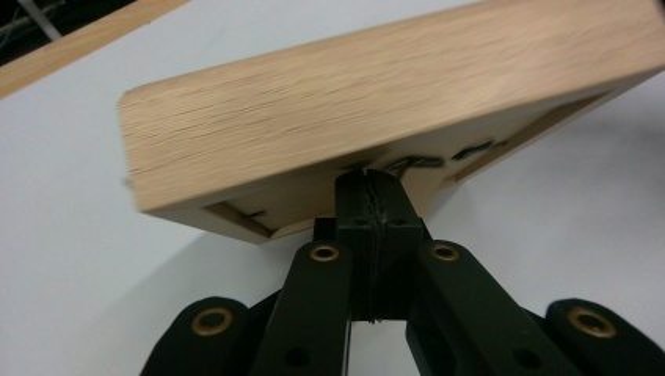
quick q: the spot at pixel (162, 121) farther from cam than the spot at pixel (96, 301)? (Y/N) N.
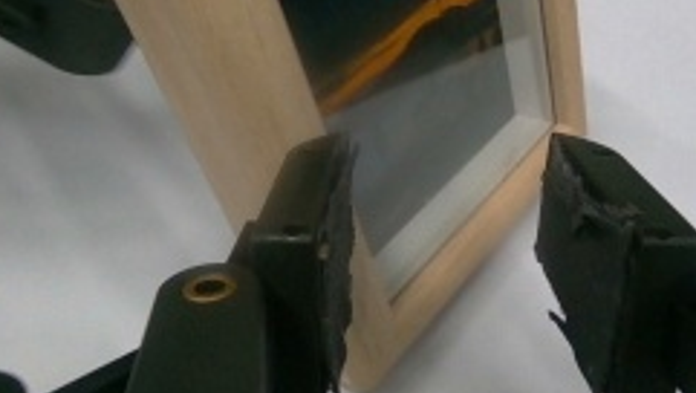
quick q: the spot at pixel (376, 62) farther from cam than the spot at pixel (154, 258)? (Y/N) N.
